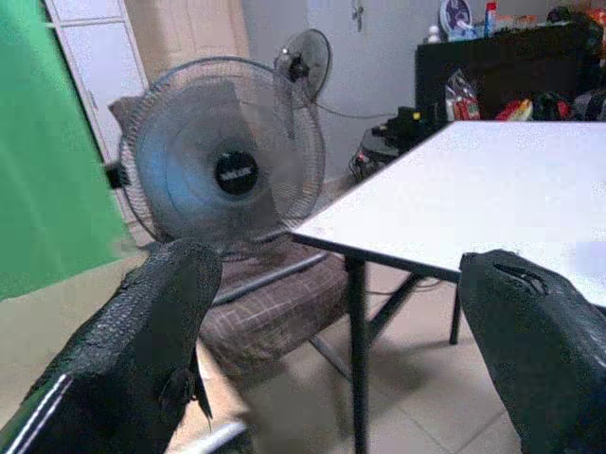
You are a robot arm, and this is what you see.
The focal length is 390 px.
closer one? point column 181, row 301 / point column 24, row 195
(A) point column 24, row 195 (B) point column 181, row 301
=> (B) point column 181, row 301
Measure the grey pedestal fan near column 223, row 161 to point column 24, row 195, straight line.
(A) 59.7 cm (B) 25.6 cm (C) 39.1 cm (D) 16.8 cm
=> (C) 39.1 cm
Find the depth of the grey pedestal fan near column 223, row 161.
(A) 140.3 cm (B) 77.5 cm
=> (B) 77.5 cm
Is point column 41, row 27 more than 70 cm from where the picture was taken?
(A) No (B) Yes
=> (A) No
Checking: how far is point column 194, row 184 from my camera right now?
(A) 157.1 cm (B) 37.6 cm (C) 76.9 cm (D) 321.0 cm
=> (C) 76.9 cm
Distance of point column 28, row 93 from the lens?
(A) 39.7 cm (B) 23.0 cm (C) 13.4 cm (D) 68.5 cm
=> (A) 39.7 cm
